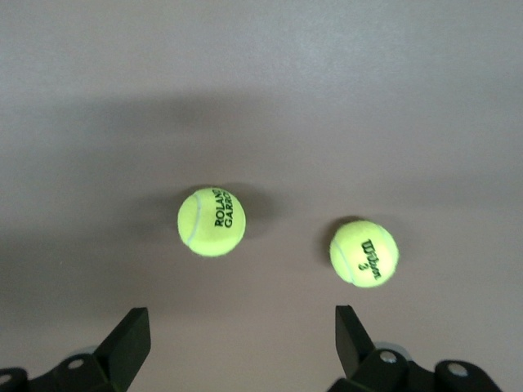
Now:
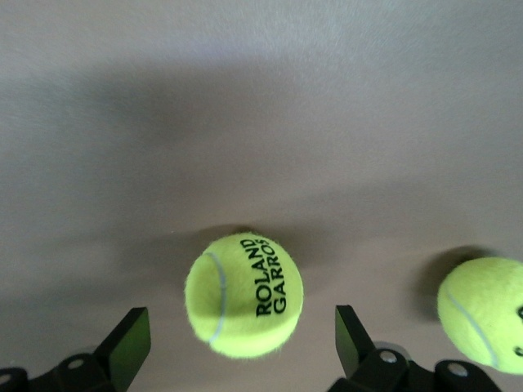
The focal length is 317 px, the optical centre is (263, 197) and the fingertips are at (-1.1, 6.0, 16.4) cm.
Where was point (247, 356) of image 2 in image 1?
[209, 255]
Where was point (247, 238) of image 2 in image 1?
[216, 189]
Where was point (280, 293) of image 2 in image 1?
[229, 217]
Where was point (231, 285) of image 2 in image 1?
[203, 208]
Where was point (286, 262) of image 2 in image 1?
[236, 203]
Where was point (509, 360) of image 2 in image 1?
[357, 273]
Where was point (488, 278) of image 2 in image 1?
[353, 229]
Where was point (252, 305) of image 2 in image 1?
[213, 219]
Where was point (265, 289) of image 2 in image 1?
[221, 213]
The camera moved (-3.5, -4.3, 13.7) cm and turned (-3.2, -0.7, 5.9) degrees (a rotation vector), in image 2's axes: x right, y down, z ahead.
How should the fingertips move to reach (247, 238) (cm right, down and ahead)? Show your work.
In image 1: (216, 189)
Lens distortion: small
Corrected for the turn = (216, 189) rotated by (3.2, 0.7, -5.9) degrees = (218, 176)
Disparity in y = 176 - 238 = -62 px
Pixels from centre = 176 - 197 = -21 px
Depth = (focal length · move down - pixels from centre · move ahead) / disparity = (317 · (-4.3) - (-21) · 13.7) / (-62) = (-1363.1 - (-287.7)) / (-62) = -1075.4 / (-62) = 17.3 cm
Right of the camera = (x - centre x) · depth / focal length = (247 - 263) · 17.3 / 317 = -0.9 cm
Down from the camera = (y - centre y) · depth / focal length = (238 - 197) · 17.3 / 317 = 2.2 cm
Offset = (right, down, depth) - fingertips = (-0.9, 2.2, 17.3) - (-1.1, 6.0, 16.4) = (0.2, -3.8, 0.9) cm
Is that point where the fingertips would close? no
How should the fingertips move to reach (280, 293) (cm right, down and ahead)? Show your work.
In image 1: (229, 217)
Lens distortion: small
Corrected for the turn = (229, 217) rotated by (3.2, 0.7, -5.9) degrees = (234, 202)
Disparity in y = 202 - 293 = -91 px
Pixels from centre = 202 - 197 = 5 px
Depth = (focal length · move down - pixels from centre · move ahead) / disparity = (317 · (-4.3) - 5 · 13.7) / (-91) = (-1363.1 - 68.5) / (-91) = -1431.6 / (-91) = 15.7 cm
Right of the camera = (x - centre x) · depth / focal length = (280 - 263) · 15.7 / 317 = 0.8 cm
Down from the camera = (y - centre y) · depth / focal length = (293 - 197) · 15.7 / 317 = 4.8 cm
Offset = (right, down, depth) - fingertips = (0.8, 4.8, 15.7) - (-1.1, 6.0, 16.4) = (1.9, -1.2, -0.7) cm
Is that point where the fingertips would close? maybe
